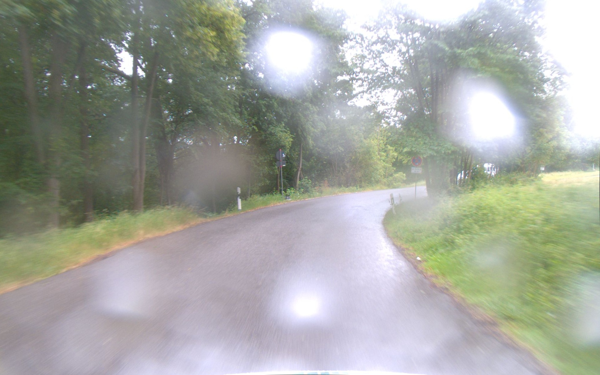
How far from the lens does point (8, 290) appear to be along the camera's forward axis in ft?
23.3

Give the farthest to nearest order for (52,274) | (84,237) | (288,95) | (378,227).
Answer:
(288,95), (378,227), (84,237), (52,274)

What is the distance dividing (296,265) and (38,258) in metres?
4.36

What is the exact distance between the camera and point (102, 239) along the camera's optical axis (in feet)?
36.1

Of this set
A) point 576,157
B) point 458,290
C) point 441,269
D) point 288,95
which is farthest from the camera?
point 576,157

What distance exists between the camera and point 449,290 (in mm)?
7431

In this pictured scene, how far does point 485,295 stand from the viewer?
6.90 metres

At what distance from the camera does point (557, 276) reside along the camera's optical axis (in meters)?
6.75

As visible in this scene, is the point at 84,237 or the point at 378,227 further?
the point at 378,227

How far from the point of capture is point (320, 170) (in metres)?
54.8

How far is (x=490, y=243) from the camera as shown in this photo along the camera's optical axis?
9.24 metres

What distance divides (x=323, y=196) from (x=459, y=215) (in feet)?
78.1

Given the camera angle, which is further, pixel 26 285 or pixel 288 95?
pixel 288 95

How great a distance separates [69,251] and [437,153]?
11630mm

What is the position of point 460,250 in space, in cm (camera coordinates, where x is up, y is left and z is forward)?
(-131, -324, 1053)

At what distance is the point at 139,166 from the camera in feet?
73.7

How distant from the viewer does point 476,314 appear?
608cm

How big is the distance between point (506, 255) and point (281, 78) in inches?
1103

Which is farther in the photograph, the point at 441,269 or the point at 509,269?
the point at 441,269

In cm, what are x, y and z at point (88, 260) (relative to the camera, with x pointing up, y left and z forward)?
(-136, 407, 948)

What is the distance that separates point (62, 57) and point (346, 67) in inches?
384

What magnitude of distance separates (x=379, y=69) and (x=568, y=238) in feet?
41.3

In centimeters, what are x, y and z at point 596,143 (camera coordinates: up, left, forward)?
(606, -4537, 7841)
